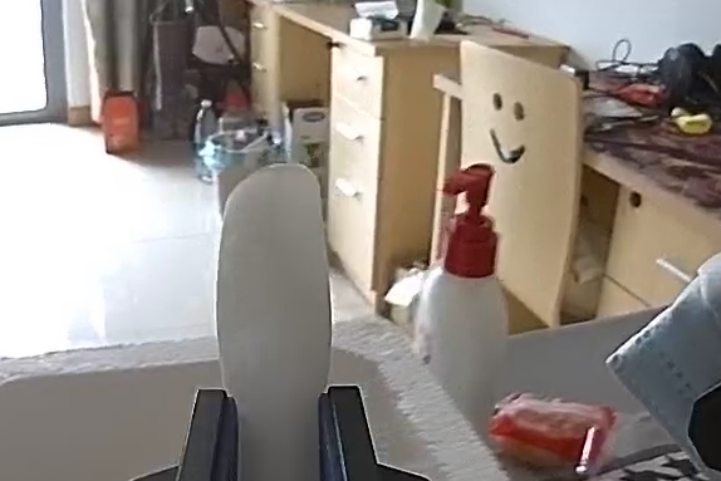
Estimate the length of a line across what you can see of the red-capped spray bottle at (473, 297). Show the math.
Real size ≈ 4.1 cm
Edges: (421, 294), (504, 299)
Size in pixels = √((504 − 421)² + (299 − 294)²) = 83 px
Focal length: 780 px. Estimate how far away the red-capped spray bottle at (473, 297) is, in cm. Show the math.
Distance = focal length × real size ÷ size in pixels = 780 × 4.1 ÷ 83 = 38.5 cm
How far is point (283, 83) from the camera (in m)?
2.73
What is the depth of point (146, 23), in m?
3.60
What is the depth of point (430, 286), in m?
0.38
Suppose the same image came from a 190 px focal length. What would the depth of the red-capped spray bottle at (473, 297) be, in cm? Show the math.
Distance = focal length × real size ÷ size in pixels = 190 × 4.1 ÷ 83 = 9.4 cm
